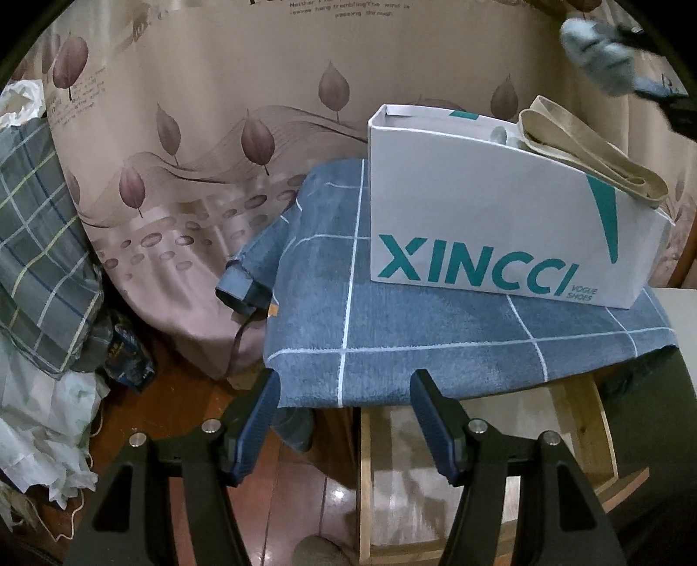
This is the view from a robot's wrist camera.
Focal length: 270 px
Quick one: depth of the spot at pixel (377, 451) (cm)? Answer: 30.5 cm
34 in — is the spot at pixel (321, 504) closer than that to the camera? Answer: yes
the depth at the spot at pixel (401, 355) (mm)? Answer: 152 mm
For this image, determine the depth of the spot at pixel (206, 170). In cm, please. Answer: 35.5 cm
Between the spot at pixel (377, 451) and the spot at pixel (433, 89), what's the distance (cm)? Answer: 54.9 cm
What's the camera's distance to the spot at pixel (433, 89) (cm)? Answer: 31.5 cm
